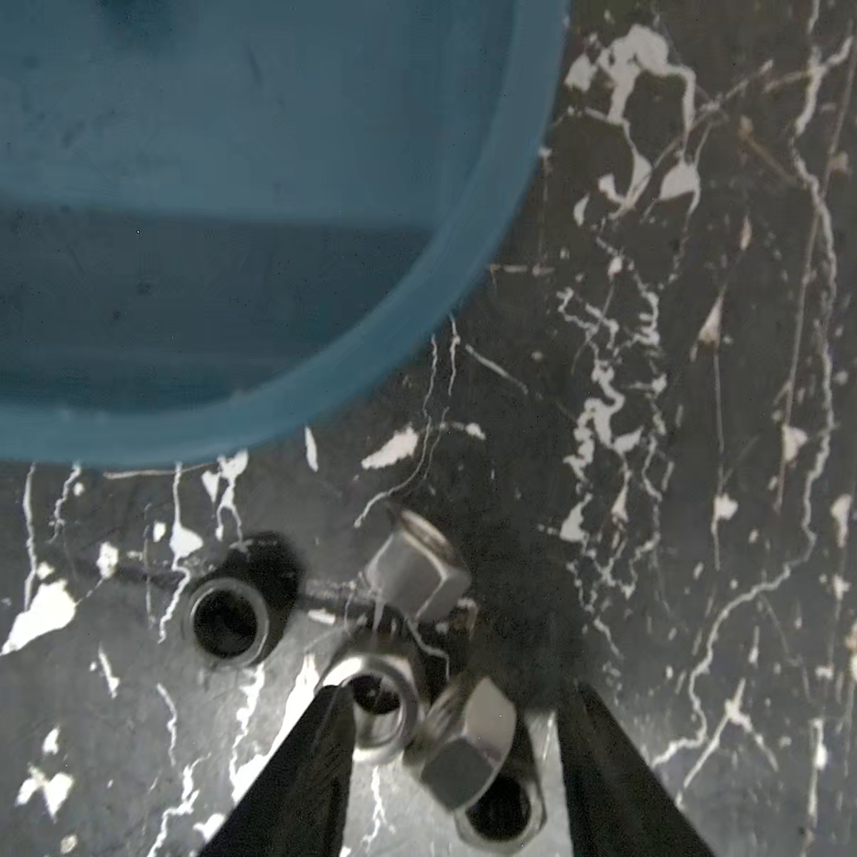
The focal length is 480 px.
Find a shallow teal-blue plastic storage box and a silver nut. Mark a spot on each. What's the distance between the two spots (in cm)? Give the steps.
Shallow teal-blue plastic storage box: at (142, 218), depth ~ 12.0 cm
Silver nut: at (418, 575), depth ~ 9.8 cm
Offset in the image plane ~ 10.5 cm
Depth offset = 12.0 - 9.8 = 2.2 cm
Distance = sqrt(offset in the image plane**2 + depth offset**2) = sqrt(10.5**2 + 2.2**2) = 10.7 cm
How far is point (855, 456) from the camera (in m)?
0.115
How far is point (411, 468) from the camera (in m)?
0.120
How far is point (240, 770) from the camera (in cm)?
12.3
